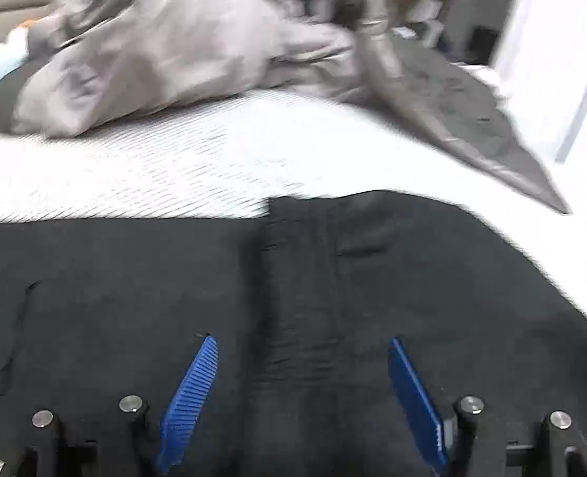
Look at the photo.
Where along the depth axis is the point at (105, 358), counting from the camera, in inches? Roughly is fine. 7 inches
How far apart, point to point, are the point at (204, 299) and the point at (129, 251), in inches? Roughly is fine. 3 inches
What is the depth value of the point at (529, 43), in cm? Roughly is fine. 155 centimeters
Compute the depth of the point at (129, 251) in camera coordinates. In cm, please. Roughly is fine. 24 centimeters
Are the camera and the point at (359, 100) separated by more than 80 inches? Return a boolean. false
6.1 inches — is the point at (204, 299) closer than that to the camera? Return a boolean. false
